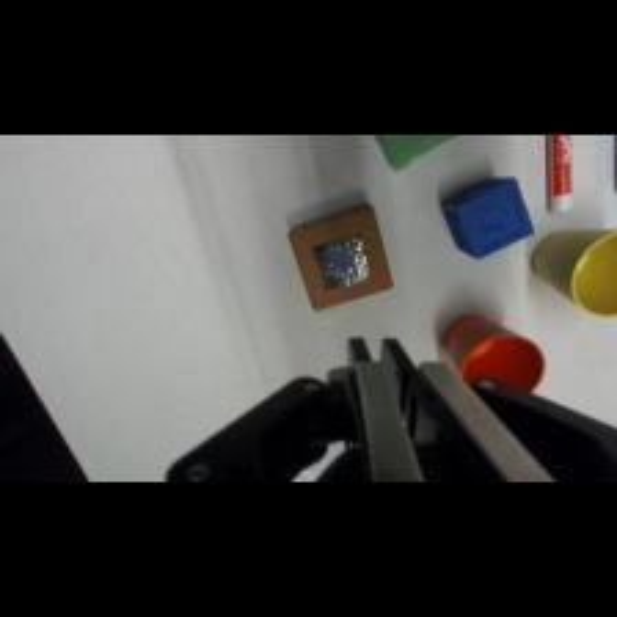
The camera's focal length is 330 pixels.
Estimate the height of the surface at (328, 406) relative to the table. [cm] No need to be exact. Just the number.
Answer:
29
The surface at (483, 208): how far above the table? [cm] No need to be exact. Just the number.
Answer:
5
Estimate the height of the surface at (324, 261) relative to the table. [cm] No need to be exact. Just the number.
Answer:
4
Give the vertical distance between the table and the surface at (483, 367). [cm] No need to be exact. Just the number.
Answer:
2
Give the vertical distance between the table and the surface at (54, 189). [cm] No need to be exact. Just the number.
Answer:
0
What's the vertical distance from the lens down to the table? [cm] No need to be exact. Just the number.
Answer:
38
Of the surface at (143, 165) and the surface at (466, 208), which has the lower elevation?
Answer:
surface at (143, 165)
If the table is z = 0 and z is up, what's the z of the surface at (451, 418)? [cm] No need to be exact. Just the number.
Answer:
31
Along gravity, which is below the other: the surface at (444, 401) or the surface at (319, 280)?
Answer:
surface at (319, 280)
